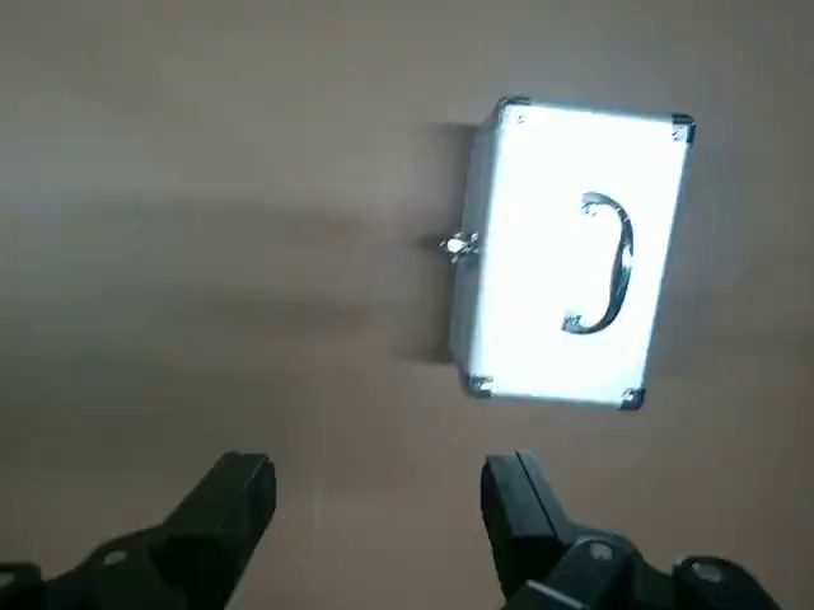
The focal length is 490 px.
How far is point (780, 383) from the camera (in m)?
0.585
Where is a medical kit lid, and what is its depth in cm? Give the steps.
Pixel: (534, 294)
Edge pixels: (528, 397), (585, 108)
Size in the image = sqrt((585 - 528)^2 + (397 - 108)^2) = 295 px
Real size: about 24.9 cm
Distance from the camera = focal length * real size / size in the image = 490 * 24.9 / 295 = 41.4 cm
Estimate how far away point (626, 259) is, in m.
0.415
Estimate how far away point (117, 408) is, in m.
0.568
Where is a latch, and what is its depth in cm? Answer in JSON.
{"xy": [458, 245], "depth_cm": 45.2}
